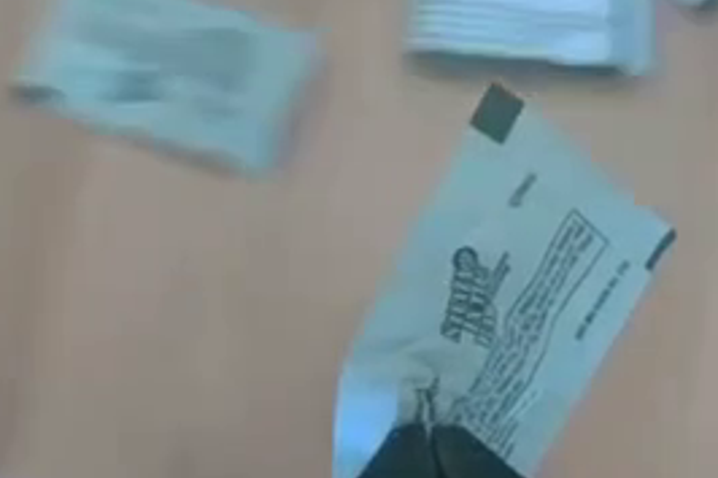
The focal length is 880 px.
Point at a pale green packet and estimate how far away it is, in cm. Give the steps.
Position in the image: (179, 74)
Edges: (43, 29), (293, 109)
Size in pixels = √((293 - 43)² + (109 - 29)²) = 262 px
Actual size ≈ 6.1 cm
Depth = focal length × actual size / size in pixels = 880 × 6.1 / 262 = 20.5 cm
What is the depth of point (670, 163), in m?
0.19
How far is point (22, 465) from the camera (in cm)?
18.7
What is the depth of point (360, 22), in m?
0.20
